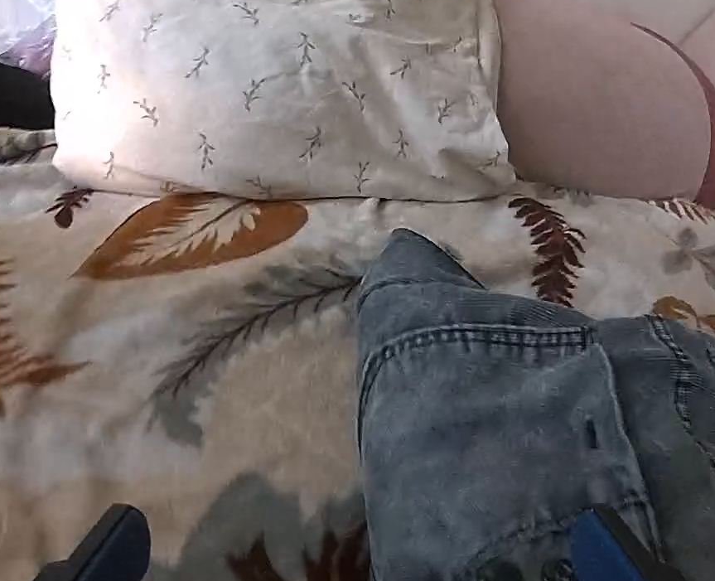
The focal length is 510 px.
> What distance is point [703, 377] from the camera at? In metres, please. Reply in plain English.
The camera sees point [703, 377] at a depth of 0.190 m.
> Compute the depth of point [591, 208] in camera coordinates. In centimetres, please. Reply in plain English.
The camera sees point [591, 208] at a depth of 49.2 cm.
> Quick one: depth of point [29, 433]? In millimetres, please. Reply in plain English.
The depth of point [29, 433] is 188 mm.
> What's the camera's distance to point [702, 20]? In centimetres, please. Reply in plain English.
The distance between the lens and point [702, 20] is 70.2 cm.
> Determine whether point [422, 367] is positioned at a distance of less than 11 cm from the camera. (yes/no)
no
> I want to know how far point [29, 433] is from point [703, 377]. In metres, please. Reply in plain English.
The 3D distance between point [29, 433] and point [703, 377] comes to 0.307 m.
